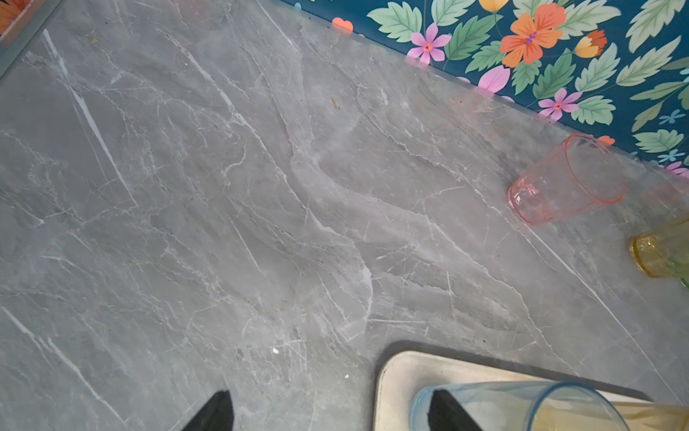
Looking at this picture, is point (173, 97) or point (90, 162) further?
point (173, 97)

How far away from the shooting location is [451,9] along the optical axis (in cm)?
43.3

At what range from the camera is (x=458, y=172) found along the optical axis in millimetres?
409

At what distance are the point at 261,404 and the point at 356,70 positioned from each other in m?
0.389

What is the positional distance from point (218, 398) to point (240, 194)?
0.792 feet

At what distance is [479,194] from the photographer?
0.406 m

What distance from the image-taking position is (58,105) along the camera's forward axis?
0.284 meters

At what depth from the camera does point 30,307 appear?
0.719 ft

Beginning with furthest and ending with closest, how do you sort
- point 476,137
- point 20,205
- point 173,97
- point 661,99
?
point 661,99, point 476,137, point 173,97, point 20,205

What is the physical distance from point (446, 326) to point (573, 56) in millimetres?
419

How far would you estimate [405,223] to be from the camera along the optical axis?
353 mm

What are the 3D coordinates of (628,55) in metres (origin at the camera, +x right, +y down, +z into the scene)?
(0.400, -0.209, 0.449)

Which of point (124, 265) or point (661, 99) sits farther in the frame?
point (661, 99)

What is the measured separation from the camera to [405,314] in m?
0.310

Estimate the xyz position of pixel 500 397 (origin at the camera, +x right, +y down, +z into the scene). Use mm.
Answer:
(100, 109, 187)

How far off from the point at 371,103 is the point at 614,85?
391 millimetres

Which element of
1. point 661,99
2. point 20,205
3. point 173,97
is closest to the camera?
point 20,205

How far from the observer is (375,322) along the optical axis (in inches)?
11.71

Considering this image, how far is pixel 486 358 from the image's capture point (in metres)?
0.319

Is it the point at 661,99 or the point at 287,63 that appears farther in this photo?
the point at 661,99

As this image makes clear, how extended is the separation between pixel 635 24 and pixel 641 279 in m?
0.323

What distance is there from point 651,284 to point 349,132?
48.6 cm

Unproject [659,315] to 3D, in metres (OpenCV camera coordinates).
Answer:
(0.442, 0.132, 0.424)
